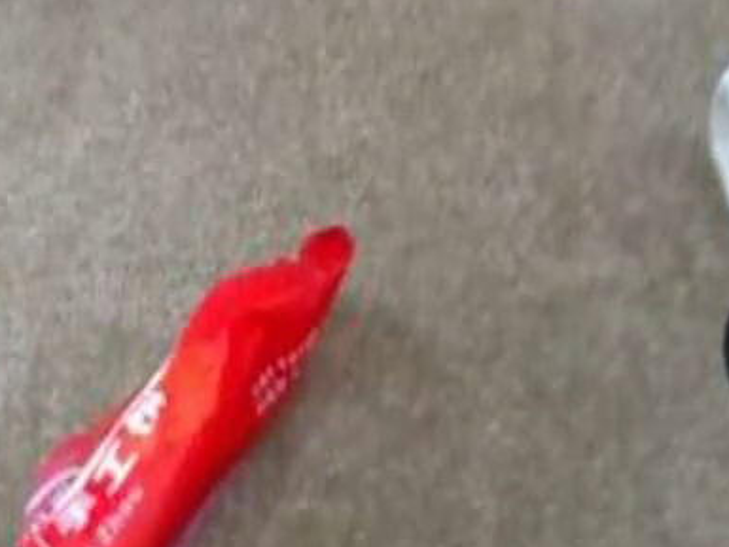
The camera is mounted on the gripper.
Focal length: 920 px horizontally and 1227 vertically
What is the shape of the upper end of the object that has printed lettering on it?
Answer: It narrows to a small, rounded tip.
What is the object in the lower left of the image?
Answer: A printed plastic package
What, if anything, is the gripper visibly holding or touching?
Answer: The gripper is not clearly visible, so no contact with any object can be confirmed.
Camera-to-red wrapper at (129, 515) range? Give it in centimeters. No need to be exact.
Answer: 29 centimeters
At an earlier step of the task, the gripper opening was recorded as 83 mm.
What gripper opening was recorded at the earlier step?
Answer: 83 mm
